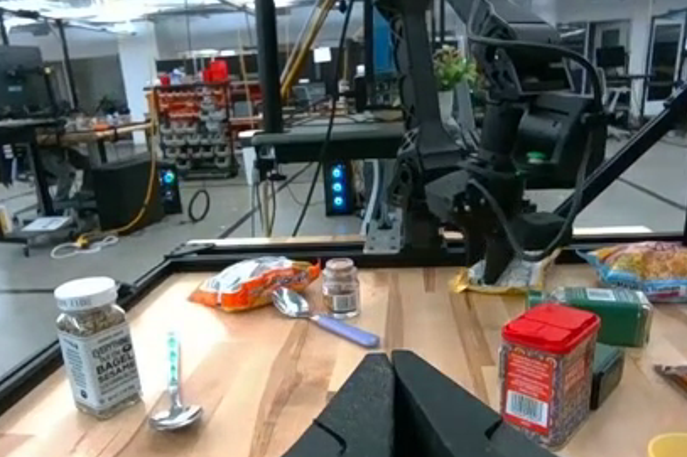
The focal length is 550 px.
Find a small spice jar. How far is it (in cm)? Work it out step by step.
Pixel: (93, 329)
Opposite edges: (80, 279), (114, 414)
Size in pixels = √((114 - 80)² + (414 - 279)²) = 139 px
Real size ≈ 11.5 cm
Distance = focal length × real size / size in pixels = 550 × 11.5 / 139 = 45.5 cm
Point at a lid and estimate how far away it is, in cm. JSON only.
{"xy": [552, 326], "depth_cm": 36.8}
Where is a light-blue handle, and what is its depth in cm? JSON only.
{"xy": [357, 334], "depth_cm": 55.7}
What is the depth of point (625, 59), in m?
4.408
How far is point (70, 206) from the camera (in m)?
4.559
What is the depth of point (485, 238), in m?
0.616
